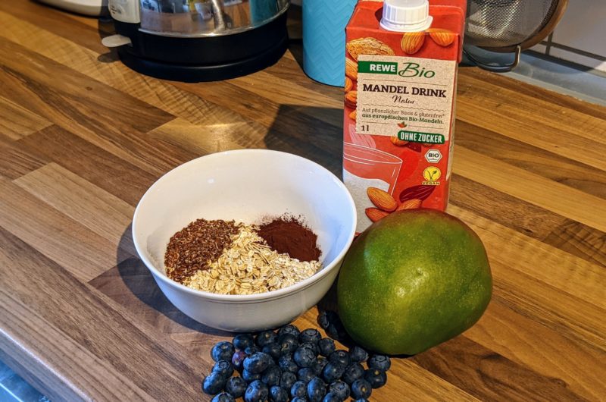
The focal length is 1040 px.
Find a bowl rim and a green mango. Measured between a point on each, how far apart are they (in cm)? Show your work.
Bowl rim: at (255, 296), depth ≈ 62.5 cm
Green mango: at (413, 282), depth ≈ 62.0 cm
Difference across the image ≈ 9.5 cm
Depth difference = 62.5 − 62.0 = 0.5 cm
Distance = √(difference across the image² + depth difference²) = √(9.5² + 0.5²) = 9.5 cm
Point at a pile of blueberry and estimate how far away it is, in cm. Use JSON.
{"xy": [292, 369], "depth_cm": 64.0}
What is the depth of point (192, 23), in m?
0.886
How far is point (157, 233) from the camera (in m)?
0.702
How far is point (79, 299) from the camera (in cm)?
70.3
